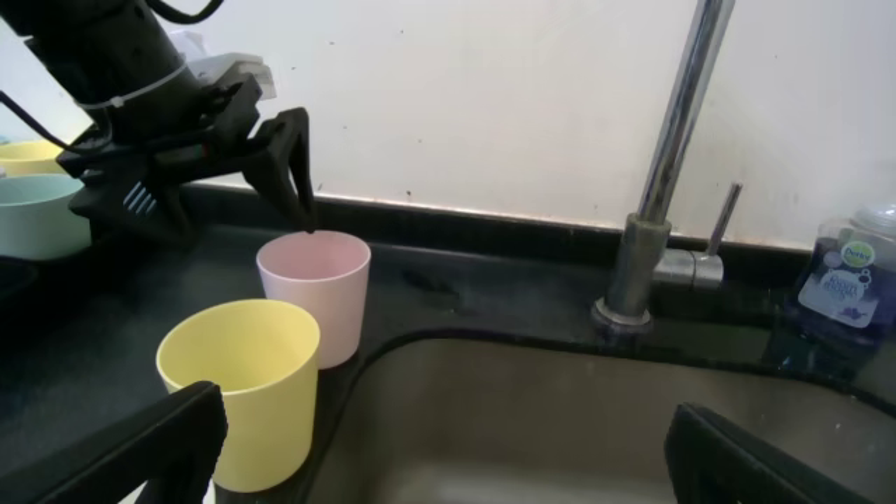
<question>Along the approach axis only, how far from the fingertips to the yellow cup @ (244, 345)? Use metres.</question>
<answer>roughly 0.12 m</answer>
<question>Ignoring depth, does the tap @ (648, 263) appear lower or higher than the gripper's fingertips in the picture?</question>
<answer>higher</answer>
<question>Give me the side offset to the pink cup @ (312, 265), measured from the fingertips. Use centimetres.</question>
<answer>left 11 cm</answer>
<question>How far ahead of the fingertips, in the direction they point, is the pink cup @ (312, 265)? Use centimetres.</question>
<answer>roughly 21 cm</answer>
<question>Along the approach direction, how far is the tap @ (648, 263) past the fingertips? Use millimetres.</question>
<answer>roughly 270 mm</answer>
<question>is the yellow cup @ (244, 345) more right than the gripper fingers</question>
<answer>no</answer>
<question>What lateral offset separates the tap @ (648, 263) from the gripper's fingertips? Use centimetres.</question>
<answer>right 16 cm</answer>
